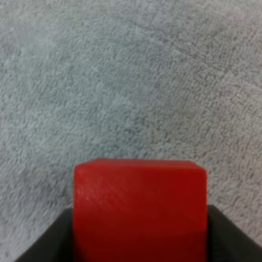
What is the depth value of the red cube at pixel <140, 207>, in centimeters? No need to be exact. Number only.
10

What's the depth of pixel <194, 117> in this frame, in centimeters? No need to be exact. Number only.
21

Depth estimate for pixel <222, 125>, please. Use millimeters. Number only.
210

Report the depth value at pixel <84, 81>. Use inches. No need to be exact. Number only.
8

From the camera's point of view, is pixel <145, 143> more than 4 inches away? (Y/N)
Y

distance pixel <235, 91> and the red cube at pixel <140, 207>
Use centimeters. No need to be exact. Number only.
14

